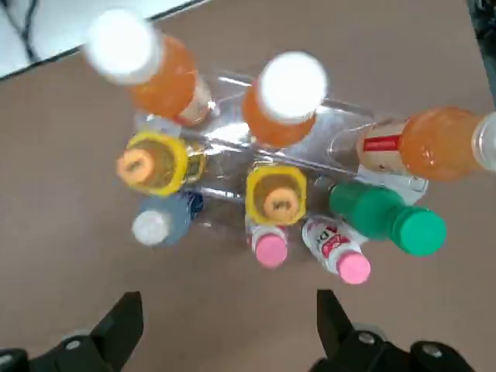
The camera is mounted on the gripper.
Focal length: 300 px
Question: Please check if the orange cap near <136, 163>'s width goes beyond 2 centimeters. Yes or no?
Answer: yes

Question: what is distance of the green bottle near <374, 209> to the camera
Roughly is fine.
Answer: 34 centimeters

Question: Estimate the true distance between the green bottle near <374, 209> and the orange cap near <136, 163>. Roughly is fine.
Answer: 25 centimeters

